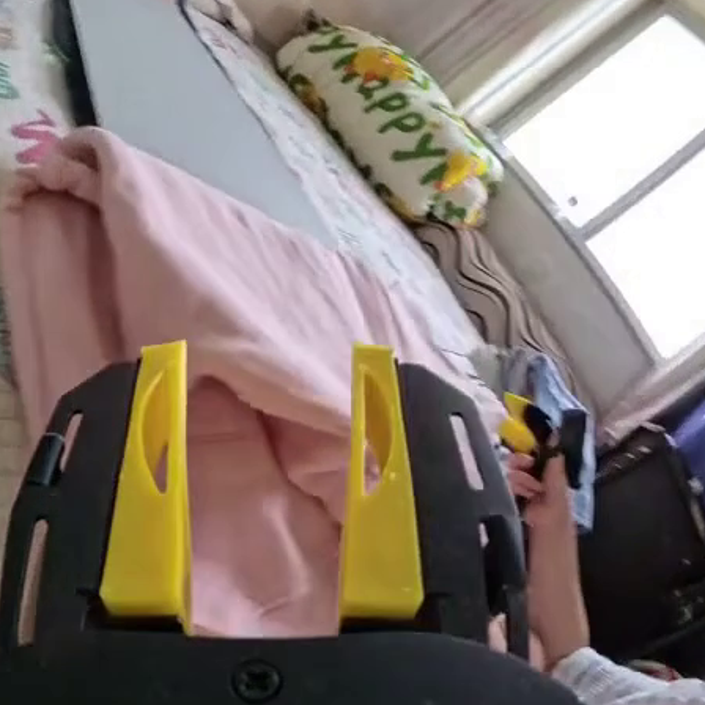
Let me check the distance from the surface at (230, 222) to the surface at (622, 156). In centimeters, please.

299.5 cm

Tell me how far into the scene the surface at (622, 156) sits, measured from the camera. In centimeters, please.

244.4 cm

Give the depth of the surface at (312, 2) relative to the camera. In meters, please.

2.323 m

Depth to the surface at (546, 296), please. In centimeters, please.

242.9 cm

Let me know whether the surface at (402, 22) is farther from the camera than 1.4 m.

yes

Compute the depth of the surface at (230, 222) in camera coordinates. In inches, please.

16.2 in

